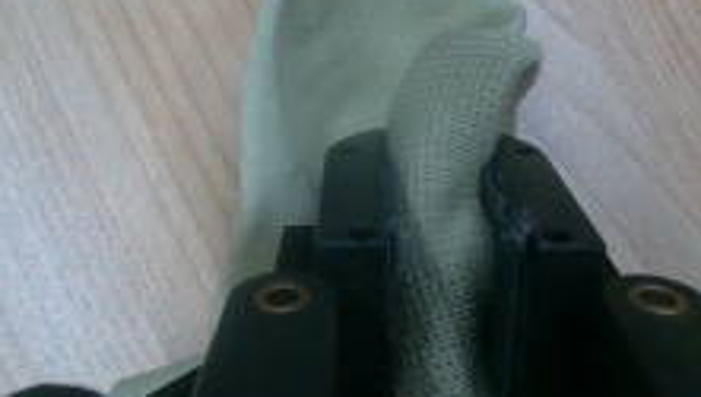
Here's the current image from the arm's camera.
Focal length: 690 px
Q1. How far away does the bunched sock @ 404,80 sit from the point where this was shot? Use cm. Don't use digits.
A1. nine centimetres

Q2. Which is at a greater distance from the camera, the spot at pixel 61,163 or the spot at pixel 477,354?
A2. the spot at pixel 61,163

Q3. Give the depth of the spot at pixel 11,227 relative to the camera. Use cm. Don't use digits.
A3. eleven centimetres

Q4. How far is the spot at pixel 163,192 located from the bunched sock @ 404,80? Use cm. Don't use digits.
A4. five centimetres

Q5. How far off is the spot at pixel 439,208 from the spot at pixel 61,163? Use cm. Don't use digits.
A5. seven centimetres

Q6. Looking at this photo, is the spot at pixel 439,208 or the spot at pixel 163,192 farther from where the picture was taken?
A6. the spot at pixel 163,192

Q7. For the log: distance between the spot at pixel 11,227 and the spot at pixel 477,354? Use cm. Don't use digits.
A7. eight centimetres

